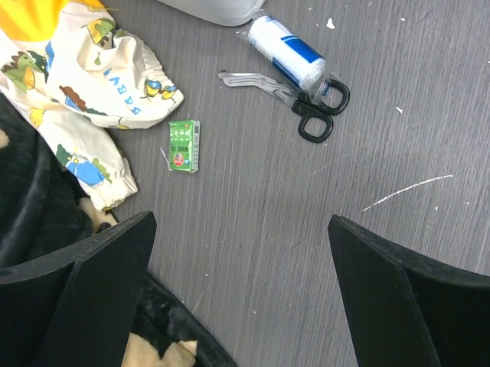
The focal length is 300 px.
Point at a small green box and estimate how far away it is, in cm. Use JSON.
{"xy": [184, 131], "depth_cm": 34.7}
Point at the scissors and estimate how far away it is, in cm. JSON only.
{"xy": [295, 99], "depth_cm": 30.6}
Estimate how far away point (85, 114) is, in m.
0.353
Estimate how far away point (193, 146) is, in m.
0.347
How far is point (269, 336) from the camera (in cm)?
33.8
